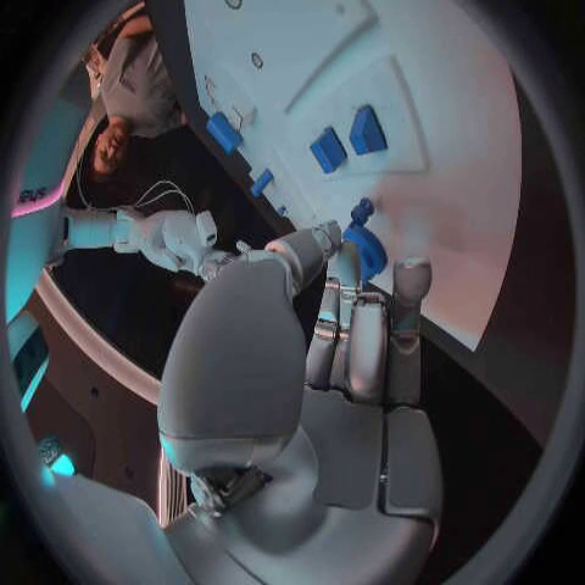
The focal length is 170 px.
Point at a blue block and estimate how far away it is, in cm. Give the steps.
Position in the image: (329, 152)
Edge pixels: (320, 137), (338, 167)
Size in pixels = √((338 - 320)² + (167 - 137)²) = 35 px
Real size ≈ 2.1 cm
Distance from the camera = focal length × real size / size in pixels = 170 × 2.1 / 35 = 10.2 cm
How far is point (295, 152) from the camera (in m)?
0.16
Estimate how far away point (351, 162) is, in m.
0.10
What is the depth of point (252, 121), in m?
0.17
